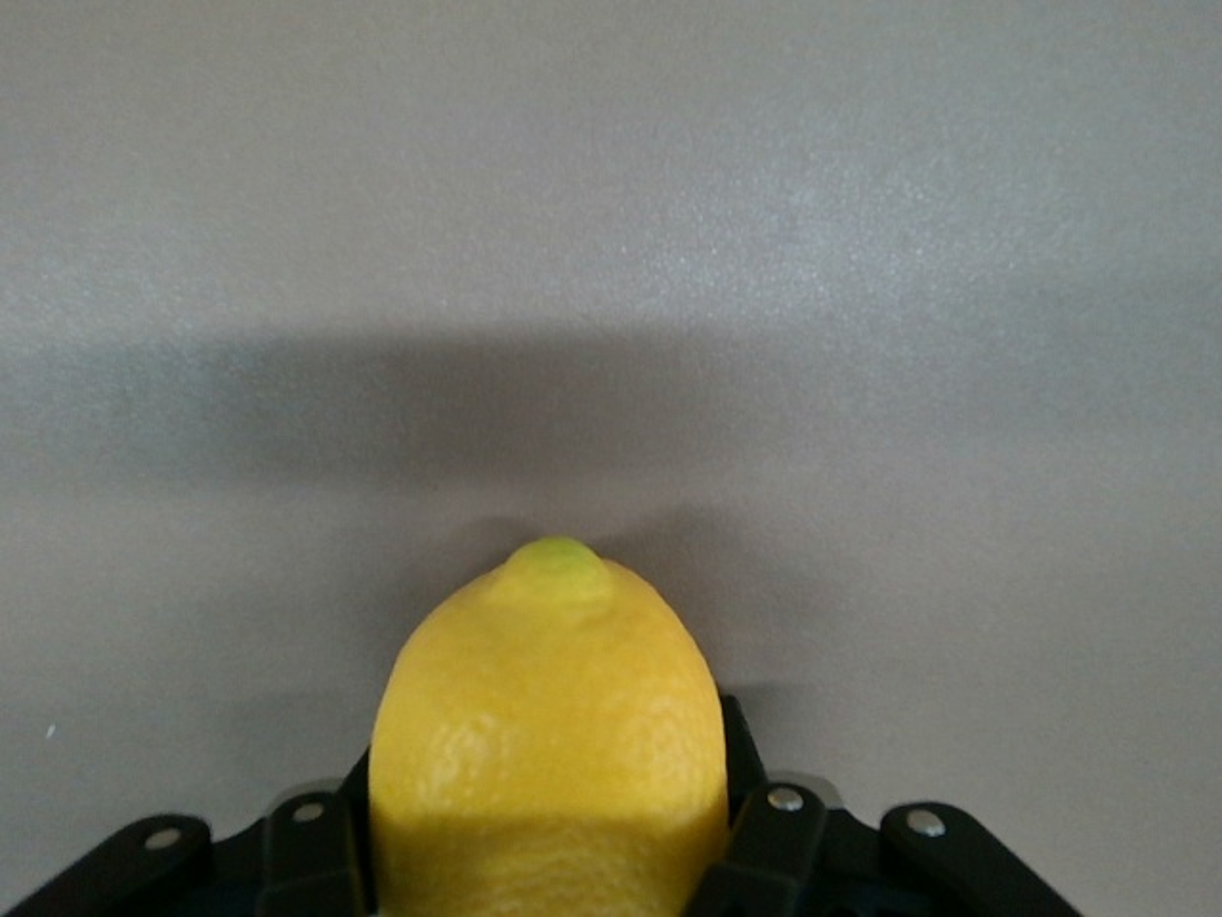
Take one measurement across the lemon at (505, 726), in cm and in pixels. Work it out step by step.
Physical size ≈ 5.5 cm
Edge pixels: (375, 726), (720, 726)
Size in pixels = 720 − 375 = 345 px
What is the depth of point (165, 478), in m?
0.149
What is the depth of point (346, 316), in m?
0.143
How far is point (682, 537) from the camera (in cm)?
15.0
